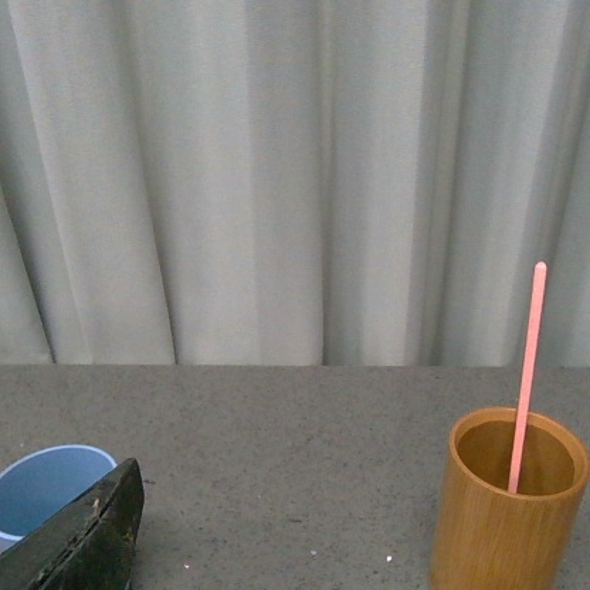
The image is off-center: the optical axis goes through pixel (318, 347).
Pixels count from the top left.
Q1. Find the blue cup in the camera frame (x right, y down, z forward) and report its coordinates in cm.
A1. (-19.0, 9.7, 36.5)

